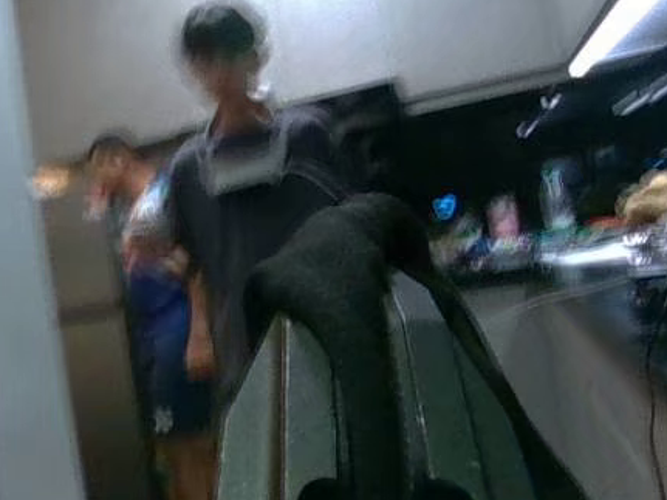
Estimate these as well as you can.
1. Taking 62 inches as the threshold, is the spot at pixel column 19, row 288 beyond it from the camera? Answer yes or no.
no
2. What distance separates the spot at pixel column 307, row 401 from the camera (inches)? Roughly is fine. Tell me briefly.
The distance from the camera to the spot at pixel column 307, row 401 is 3 inches.
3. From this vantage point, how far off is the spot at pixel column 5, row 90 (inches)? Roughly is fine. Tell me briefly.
Along the camera's viewing axis, the spot at pixel column 5, row 90 is 41 inches out.
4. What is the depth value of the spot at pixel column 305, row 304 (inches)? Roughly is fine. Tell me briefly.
The distance from the camera to the spot at pixel column 305, row 304 is 3 inches.
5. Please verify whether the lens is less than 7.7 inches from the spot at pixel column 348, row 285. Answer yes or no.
yes
